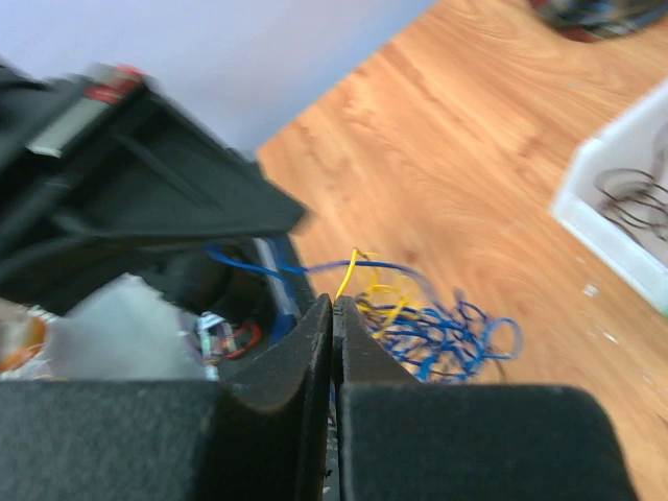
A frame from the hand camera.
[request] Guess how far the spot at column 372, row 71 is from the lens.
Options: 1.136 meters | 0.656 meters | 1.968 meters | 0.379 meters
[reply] 0.656 meters
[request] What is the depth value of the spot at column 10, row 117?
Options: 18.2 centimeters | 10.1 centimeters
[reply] 18.2 centimeters
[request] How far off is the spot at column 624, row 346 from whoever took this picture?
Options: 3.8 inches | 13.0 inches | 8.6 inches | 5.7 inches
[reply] 13.0 inches
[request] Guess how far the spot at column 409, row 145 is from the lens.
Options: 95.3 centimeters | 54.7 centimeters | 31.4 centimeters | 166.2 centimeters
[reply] 54.7 centimeters
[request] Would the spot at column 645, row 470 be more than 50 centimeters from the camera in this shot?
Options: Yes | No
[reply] No
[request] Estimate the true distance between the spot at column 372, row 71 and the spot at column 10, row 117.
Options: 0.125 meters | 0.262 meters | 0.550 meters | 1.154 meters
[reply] 0.550 meters
